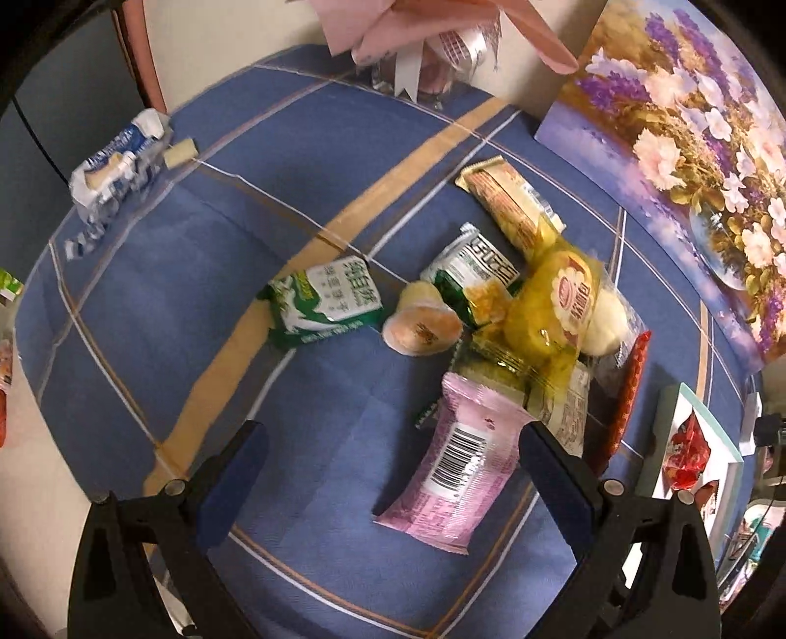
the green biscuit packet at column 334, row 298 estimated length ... 2.6 in.
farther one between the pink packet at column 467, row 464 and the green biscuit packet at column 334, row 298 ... The green biscuit packet.
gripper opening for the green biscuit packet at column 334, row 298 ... 1.8 in.
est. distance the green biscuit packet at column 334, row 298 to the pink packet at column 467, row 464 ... 4.7 in.
